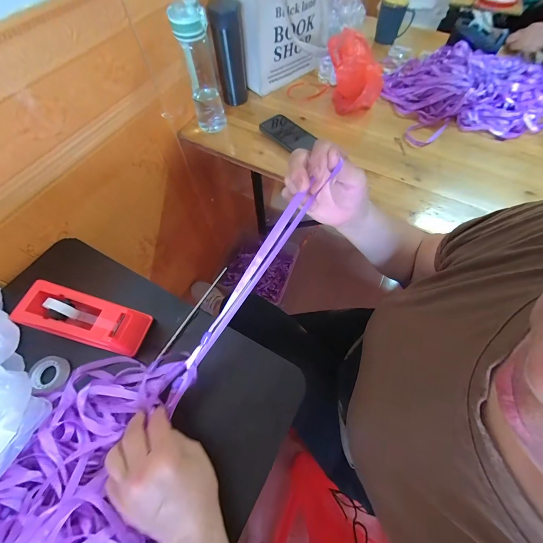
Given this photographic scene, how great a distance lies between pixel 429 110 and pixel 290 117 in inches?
14.00

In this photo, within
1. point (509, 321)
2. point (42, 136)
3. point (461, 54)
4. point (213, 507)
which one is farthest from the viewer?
point (461, 54)

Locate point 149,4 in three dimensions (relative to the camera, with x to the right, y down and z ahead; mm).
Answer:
(-260, -574, 551)

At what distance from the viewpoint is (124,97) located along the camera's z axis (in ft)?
1.624

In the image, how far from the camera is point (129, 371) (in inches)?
14.24

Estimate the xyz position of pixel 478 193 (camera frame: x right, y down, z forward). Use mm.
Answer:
(446, -169, 545)

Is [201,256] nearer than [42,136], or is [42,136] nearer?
[42,136]

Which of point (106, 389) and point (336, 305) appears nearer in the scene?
point (106, 389)

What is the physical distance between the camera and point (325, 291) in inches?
39.71

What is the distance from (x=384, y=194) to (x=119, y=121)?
0.547m

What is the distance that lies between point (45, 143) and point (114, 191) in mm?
155

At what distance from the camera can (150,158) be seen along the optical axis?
0.658 metres

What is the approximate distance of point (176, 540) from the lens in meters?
0.260

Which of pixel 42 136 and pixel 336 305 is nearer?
pixel 42 136

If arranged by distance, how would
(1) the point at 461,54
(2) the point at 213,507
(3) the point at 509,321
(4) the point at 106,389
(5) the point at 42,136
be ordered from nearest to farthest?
(3) the point at 509,321 → (2) the point at 213,507 → (4) the point at 106,389 → (5) the point at 42,136 → (1) the point at 461,54

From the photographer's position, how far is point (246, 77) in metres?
0.672

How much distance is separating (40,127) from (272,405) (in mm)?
549

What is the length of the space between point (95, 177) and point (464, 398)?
66.1cm

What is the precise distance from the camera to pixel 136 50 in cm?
48.4

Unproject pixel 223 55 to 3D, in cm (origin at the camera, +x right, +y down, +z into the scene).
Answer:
(-11.2, -51.6, 61.1)

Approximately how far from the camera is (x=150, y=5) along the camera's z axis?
0.553 meters

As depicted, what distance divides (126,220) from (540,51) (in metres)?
1.317

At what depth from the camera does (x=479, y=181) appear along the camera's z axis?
56.0 cm
